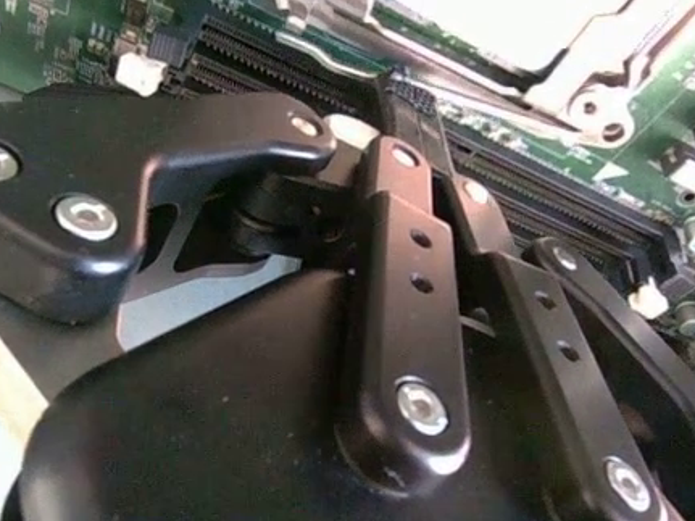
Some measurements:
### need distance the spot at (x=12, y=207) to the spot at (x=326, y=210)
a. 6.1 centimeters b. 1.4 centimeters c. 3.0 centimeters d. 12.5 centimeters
a. 6.1 centimeters

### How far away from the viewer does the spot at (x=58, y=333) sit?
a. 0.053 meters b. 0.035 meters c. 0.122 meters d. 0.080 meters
d. 0.080 meters

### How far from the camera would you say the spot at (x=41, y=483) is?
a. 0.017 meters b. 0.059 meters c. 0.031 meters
b. 0.059 meters

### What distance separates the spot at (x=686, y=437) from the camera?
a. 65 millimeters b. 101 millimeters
b. 101 millimeters

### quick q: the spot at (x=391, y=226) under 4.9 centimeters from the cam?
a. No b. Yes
a. No

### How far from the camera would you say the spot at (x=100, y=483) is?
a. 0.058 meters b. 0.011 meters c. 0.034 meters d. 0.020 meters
a. 0.058 meters

